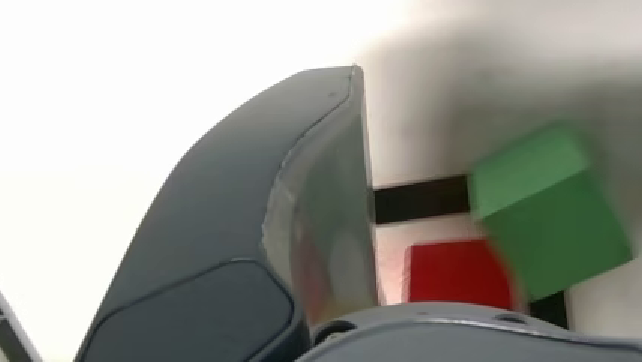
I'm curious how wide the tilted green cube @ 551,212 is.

roughly 3.8 centimetres

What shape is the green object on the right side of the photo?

The green object is shaped like a cube.

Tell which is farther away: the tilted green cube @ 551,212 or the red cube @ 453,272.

the red cube

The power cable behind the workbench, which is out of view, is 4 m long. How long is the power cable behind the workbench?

The power cable is 4 m long.

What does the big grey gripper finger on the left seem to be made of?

Mostly hard plastic

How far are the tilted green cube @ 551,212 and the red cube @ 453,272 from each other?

roughly 5.7 centimetres

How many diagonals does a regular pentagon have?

A regular pentagon has five diagonals.

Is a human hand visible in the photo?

No, there isn't one.

